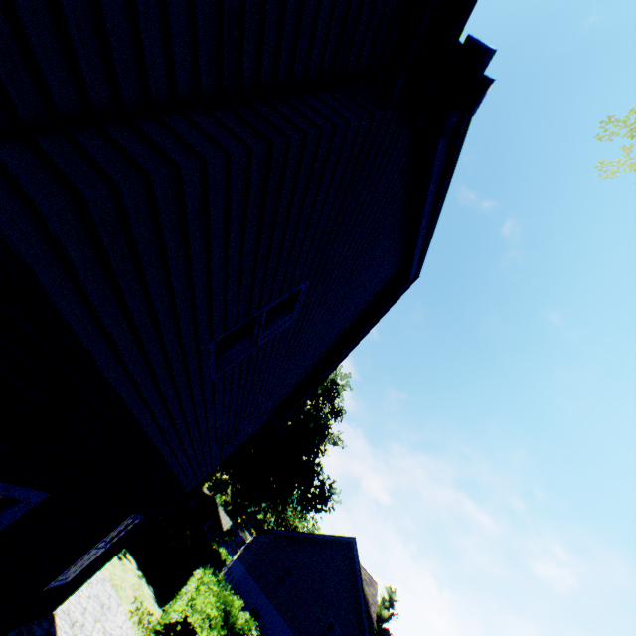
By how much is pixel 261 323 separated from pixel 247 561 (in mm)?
31289

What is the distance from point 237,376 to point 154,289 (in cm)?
299

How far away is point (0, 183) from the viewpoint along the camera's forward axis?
4.49 feet

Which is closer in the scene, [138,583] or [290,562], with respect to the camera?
[138,583]

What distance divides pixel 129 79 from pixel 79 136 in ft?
1.42

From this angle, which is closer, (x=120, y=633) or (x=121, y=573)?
(x=120, y=633)

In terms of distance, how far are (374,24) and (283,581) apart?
52813mm

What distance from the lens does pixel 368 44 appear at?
2844 mm

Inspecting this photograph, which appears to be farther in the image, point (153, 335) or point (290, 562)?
point (290, 562)

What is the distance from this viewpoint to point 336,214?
139 inches

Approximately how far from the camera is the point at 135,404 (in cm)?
324

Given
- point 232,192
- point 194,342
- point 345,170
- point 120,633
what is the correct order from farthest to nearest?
point 120,633 > point 194,342 > point 345,170 > point 232,192

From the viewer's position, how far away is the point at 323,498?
129ft

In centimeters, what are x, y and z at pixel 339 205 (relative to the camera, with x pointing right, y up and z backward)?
(23, 121, -342)

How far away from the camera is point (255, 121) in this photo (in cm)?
217

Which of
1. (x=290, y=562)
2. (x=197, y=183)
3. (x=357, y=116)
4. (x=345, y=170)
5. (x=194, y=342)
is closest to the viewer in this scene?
(x=197, y=183)

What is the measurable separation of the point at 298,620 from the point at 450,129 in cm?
3260

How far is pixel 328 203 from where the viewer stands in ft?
10.5

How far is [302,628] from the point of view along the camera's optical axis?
23906 mm

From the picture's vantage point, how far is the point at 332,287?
5426 mm

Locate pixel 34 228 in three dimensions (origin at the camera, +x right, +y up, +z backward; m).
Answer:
(-1.25, 0.40, -1.40)

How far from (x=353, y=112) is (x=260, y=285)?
1804 mm

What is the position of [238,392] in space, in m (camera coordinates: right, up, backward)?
(-1.44, -1.33, -5.71)
